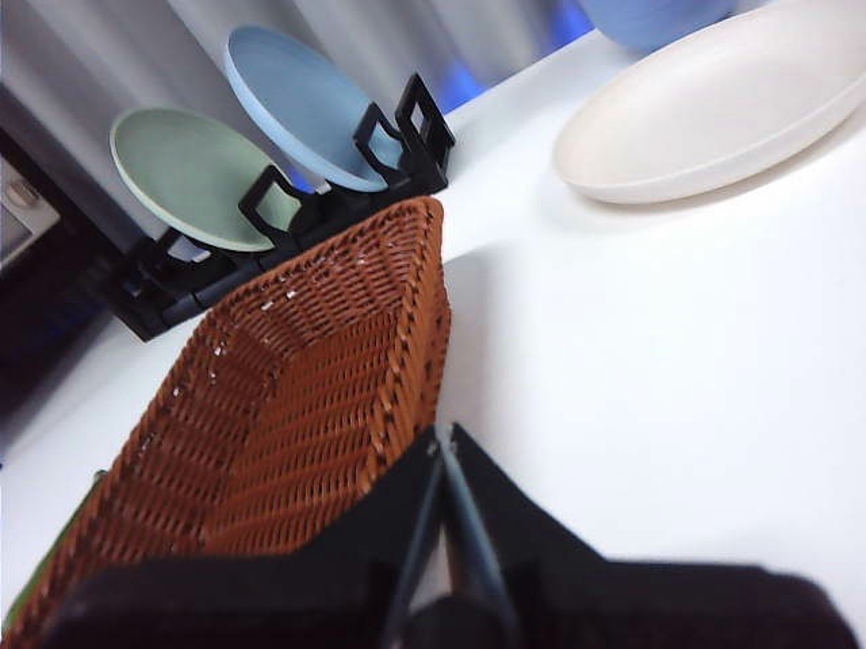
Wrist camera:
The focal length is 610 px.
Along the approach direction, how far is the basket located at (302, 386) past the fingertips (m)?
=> Approx. 0.234 m.
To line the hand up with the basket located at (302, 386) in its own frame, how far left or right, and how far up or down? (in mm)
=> To line the gripper up with the basket located at (302, 386) in its own frame, it should move 90 mm to the left and 107 mm down.
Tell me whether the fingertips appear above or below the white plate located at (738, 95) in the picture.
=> The fingertips appear below the white plate located at (738, 95) in the picture.
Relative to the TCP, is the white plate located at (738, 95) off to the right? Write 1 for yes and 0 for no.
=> 1
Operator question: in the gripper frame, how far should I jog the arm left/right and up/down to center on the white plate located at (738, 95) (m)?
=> Move 0.188 m to the right and 0.066 m up.
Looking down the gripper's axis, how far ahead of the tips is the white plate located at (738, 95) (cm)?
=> Still 30.1 cm.
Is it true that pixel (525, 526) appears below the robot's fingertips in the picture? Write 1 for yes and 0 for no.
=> 1.
